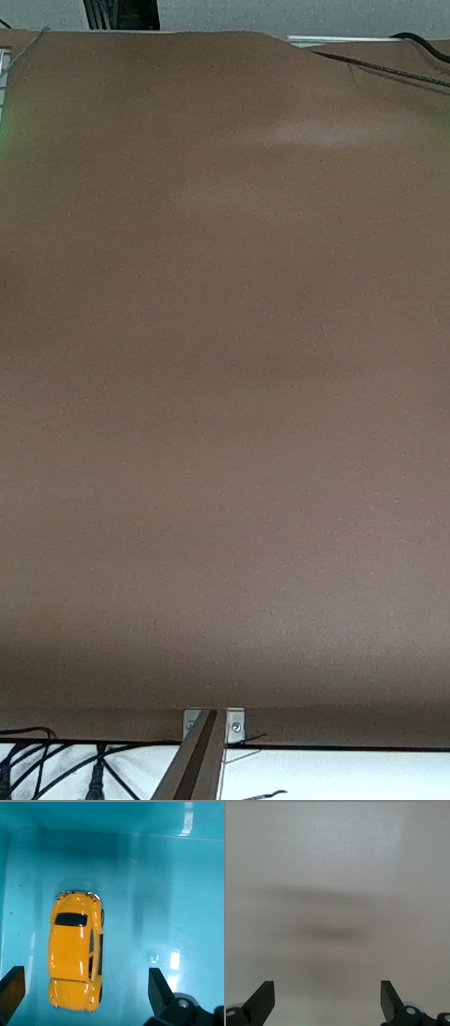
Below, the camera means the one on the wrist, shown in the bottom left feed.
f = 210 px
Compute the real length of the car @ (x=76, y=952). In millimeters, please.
98 mm
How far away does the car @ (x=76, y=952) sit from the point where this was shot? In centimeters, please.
16.2 cm
